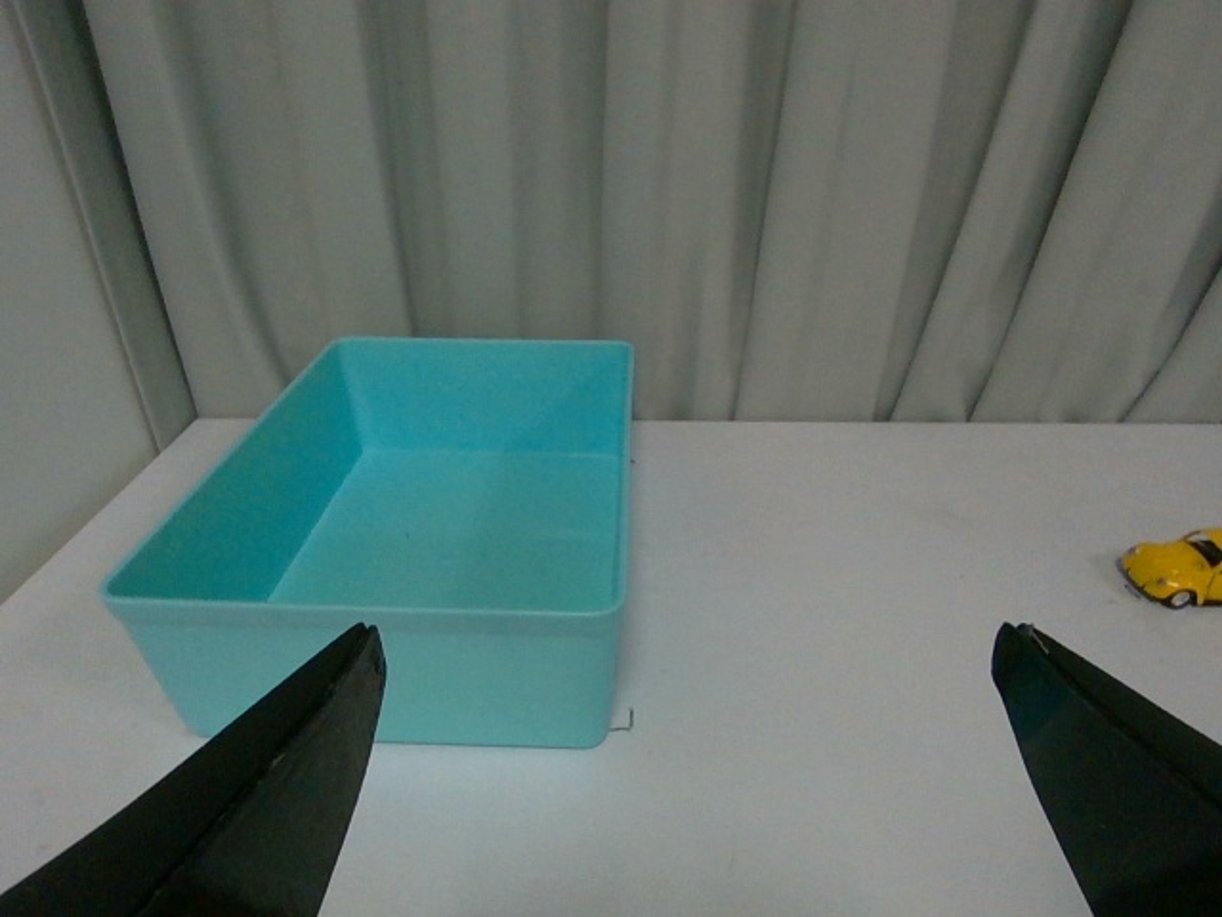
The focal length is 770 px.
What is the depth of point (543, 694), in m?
0.351
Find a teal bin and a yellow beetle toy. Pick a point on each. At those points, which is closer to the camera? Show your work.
Teal bin: pixel (493, 677), depth ≈ 34.3 cm
Yellow beetle toy: pixel (1177, 570), depth ≈ 47.3 cm
Depths: 34.3 < 47.3
Answer: teal bin
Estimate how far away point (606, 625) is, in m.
0.318
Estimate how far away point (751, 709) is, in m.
0.415
